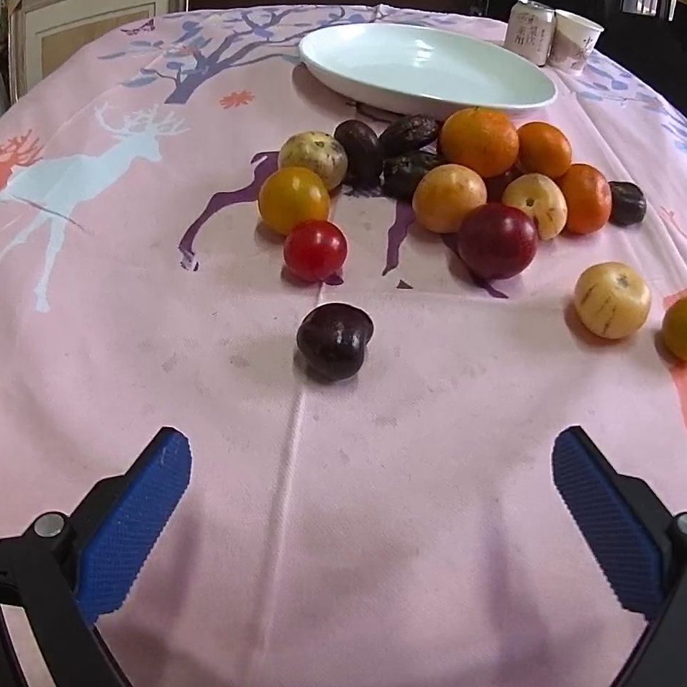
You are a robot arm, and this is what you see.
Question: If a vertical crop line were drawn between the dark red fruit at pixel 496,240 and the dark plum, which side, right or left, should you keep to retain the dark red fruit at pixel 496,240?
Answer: right

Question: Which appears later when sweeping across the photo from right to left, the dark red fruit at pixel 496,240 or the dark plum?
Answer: the dark plum

